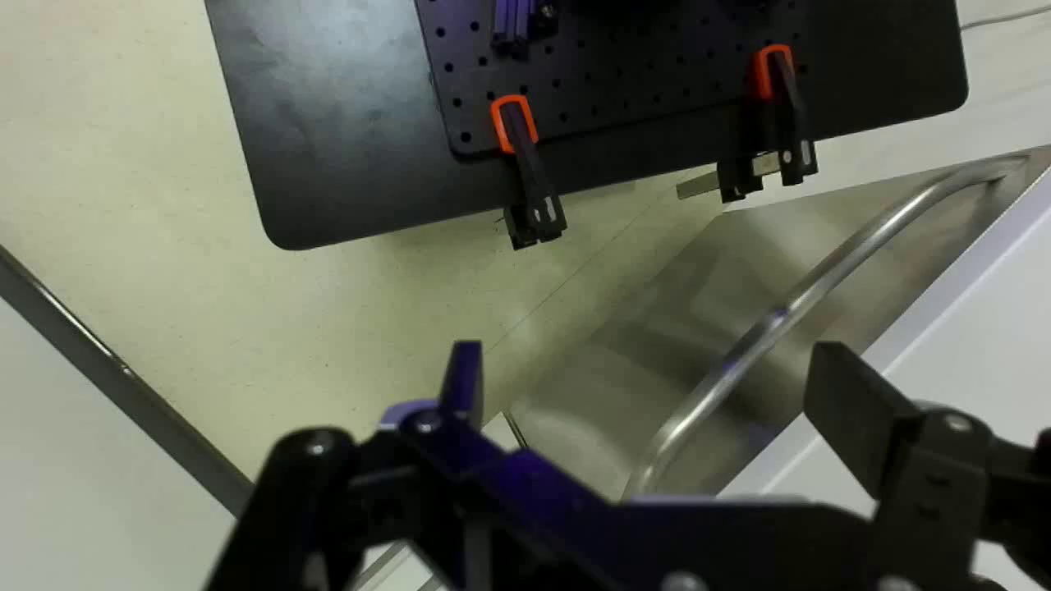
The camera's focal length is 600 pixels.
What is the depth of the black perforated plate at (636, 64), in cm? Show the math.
True size ~ 23.3 cm
Edge pixels: (433, 77), (745, 77)
Size in pixels = 745 - 433 = 312 px
Distance = focal length * true size / size in pixels = 600 * 23.3 / 312 = 44.8 cm
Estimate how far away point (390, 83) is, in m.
0.408
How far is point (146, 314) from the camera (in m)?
1.217
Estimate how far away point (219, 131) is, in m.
1.221
